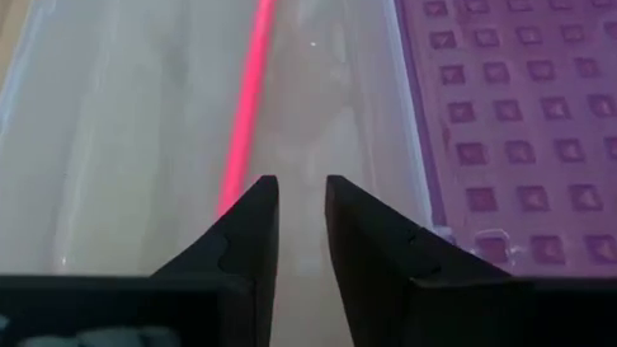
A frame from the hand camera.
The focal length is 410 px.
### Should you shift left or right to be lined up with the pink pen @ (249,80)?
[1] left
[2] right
[1]

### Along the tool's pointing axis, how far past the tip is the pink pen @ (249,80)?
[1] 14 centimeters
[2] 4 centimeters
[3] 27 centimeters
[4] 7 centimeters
[4]

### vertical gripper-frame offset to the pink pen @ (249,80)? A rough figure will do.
1 centimeter up

